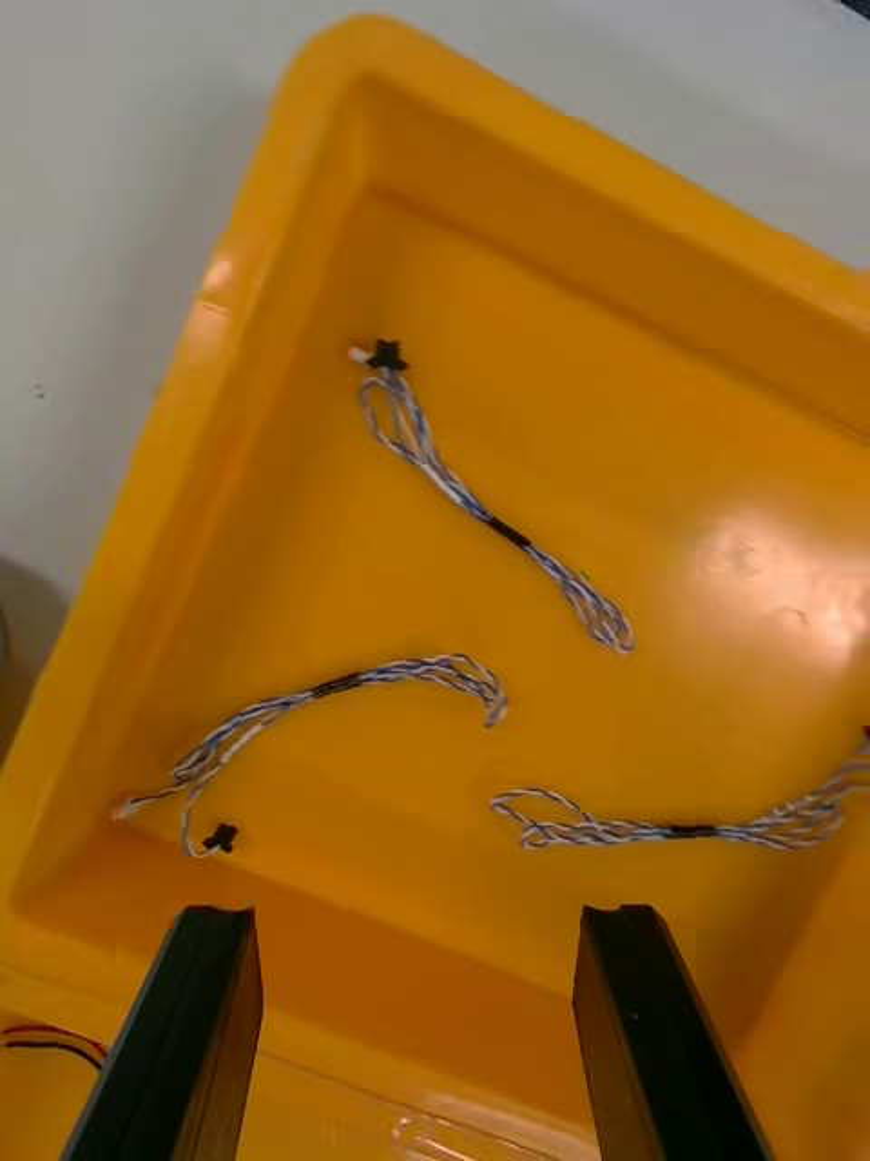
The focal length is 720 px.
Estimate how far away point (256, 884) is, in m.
0.292
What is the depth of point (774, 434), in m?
0.285
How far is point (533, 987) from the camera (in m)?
0.307
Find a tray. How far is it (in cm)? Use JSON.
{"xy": [702, 418], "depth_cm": 28.2}
